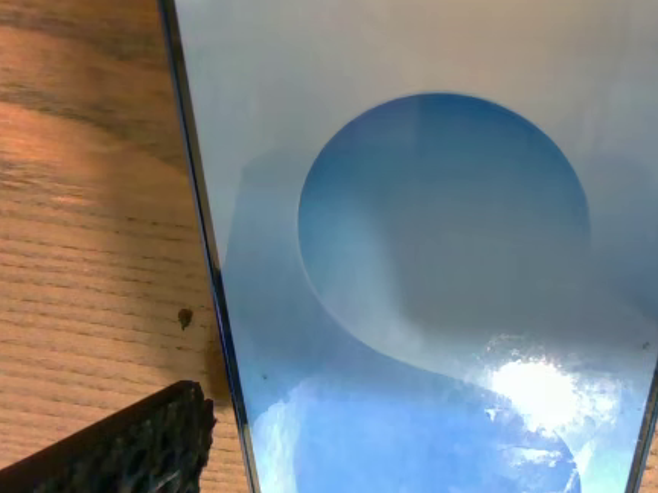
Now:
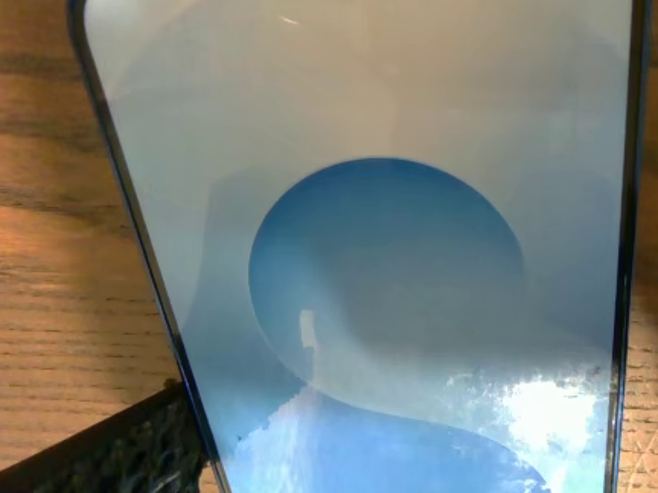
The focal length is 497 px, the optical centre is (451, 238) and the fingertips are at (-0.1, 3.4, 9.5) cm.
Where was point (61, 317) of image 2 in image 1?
[80, 233]
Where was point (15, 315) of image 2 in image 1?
[33, 227]
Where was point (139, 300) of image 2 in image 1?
[162, 223]
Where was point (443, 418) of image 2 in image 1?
[478, 380]
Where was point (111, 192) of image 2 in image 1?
[144, 106]
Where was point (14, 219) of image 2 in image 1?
[41, 125]
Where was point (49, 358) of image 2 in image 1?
[64, 275]
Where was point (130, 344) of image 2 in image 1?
[148, 269]
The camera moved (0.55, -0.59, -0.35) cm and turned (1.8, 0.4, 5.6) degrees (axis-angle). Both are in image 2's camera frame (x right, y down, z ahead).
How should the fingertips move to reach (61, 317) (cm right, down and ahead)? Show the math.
In image 1: (80, 233)
Lens distortion: small
Corrected for the turn = (80, 233) rotated by (-1.8, -0.4, -5.6) degrees = (76, 285)
Shift in y = 285 − 317 = -32 px
Pixels from centre = 285 − 238 = 47 px
Depth = (focal length × move down − pixels from centre × move ahead) ÷ shift = (497 × (-0.59) − 47 × (-0.35)) ÷ (-32) = (-293.23 − (-16.45)) ÷ (-32) = -276.78 ÷ (-32) = 8.6 cm
Right of the camera = (x − centre x) × depth ÷ focal length = (61 − 451) × 8.6 ÷ 497 = -6.7 cm
Down from the camera = (y − centre y) × depth ÷ focal length = (317 − 238) × 8.6 ÷ 497 = 1.4 cm
From the fingertips = (right, down, depth) − fingertips = (-6.7, 1.4, 8.6) − (-0.1, 3.4, 9.5) = (-6.6, -2.0, -0.9) cm
Between the fingers? no
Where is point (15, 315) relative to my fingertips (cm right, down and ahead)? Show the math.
In image 1: (33, 227)
Lens distortion: small
Corrected for the turn = (33, 227) rotated by (-1.8, -0.4, -5.6) degrees = (28, 284)
Shift in y = 284 − 315 = -31 px
Pixels from centre = 284 − 238 = 46 px
Depth = (focal length × move down − pixels from centre × move ahead) ÷ shift = (497 × (-0.59) − 46 × (-0.35)) ÷ (-31) = (-293.23 − (-16.1)) ÷ (-31) = -277.13 ÷ (-31) = 8.9 cm
Right of the camera ≈ -8.0 cm
Down from the camera ≈ 1.4 cm
From the fingertips = (right, down, depth) − fingertips = (-8.0, 1.4, 8.9) − (-0.1, 3.4, 9.5) = (-7.9, -2.0, -0.6) cm
Between the fingers? no
